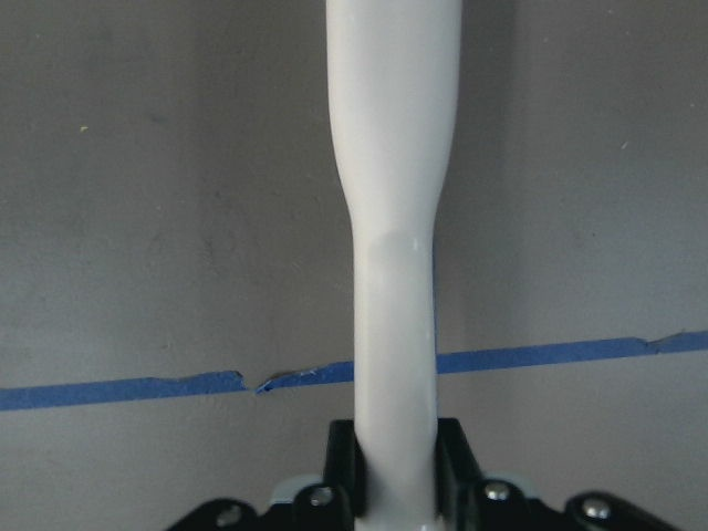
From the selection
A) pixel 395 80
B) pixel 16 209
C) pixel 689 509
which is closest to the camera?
pixel 395 80

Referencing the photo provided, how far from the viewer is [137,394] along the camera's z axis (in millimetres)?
225

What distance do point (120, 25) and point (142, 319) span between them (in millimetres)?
117

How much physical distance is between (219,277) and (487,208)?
119 millimetres

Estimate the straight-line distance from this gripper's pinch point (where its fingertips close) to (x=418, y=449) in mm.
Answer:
20

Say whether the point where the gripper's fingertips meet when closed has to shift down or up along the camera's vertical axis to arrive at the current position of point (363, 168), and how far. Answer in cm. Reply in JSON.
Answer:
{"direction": "up", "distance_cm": 8.7}

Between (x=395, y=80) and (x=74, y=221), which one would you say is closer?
(x=395, y=80)

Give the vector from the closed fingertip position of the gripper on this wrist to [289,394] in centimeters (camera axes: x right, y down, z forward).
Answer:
(-4.2, 0.0, 7.1)

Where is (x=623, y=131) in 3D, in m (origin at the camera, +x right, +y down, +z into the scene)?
(0.117, -0.060, 0.224)

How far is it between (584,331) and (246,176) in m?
0.17

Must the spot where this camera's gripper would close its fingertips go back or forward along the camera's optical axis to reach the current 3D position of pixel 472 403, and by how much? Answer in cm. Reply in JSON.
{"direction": "forward", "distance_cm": 8.1}

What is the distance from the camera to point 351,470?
0.13m

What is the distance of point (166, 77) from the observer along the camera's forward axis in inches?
7.95

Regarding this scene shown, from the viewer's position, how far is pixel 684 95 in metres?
0.22

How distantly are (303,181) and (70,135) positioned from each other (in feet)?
0.31

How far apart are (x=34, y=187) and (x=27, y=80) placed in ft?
0.14

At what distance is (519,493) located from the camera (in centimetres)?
11.3

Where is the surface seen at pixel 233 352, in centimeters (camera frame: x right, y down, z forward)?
(-5.3, 3.7, 22.5)

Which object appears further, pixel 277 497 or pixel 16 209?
pixel 277 497

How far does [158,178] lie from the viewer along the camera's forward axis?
20.9 centimetres

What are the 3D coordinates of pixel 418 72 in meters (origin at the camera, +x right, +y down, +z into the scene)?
(0.018, -0.057, 0.149)

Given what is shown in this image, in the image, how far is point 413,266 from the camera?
14.9cm

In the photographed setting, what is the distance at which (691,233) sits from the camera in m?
0.24

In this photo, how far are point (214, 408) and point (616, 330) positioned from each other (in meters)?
0.19

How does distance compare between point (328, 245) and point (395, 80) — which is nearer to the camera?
point (395, 80)

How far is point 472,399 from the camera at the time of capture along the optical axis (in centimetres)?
24.1

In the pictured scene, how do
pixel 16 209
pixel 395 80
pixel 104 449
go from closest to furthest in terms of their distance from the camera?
pixel 395 80, pixel 16 209, pixel 104 449
